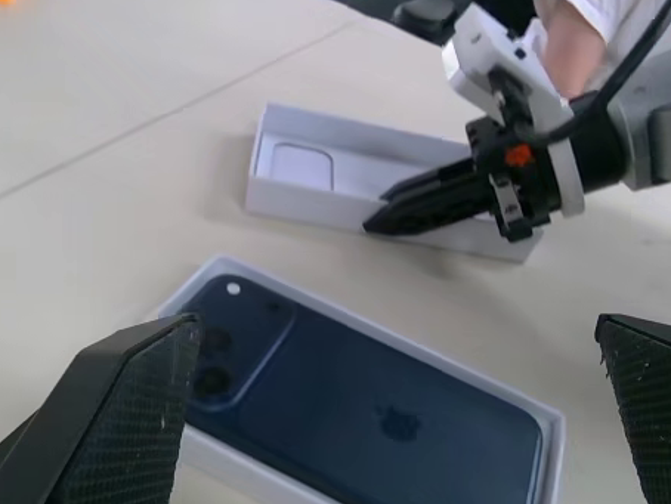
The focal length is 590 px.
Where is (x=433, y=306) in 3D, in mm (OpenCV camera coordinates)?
(51, 29, 303)

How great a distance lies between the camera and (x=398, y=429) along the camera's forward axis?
221mm

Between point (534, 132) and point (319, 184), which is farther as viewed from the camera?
point (319, 184)

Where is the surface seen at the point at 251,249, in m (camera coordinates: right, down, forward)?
(-0.043, -0.001, 0.302)

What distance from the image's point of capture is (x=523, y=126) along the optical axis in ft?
0.857

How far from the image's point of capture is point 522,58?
0.253 meters

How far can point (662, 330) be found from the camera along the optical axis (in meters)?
0.085

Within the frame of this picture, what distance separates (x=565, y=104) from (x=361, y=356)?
0.146 metres

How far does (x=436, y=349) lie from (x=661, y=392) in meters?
0.203

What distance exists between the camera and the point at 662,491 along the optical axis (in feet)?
0.259

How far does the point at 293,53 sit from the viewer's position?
510mm

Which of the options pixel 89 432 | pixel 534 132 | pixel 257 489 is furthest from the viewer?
pixel 534 132

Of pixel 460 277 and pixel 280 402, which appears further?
pixel 460 277

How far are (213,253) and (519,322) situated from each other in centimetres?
16.5

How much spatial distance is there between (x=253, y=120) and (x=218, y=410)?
0.243 metres

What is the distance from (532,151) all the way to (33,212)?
24.3 centimetres

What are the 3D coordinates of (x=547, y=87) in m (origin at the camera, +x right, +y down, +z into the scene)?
(0.093, -0.072, 0.255)

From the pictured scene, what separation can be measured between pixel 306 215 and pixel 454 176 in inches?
3.29

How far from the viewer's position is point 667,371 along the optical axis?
7.9 cm

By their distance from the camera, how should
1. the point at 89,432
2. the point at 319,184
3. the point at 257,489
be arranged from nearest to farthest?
1. the point at 89,432
2. the point at 257,489
3. the point at 319,184

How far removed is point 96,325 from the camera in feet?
0.798

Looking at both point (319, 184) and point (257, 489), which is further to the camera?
point (319, 184)

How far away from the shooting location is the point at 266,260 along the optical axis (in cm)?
29.8
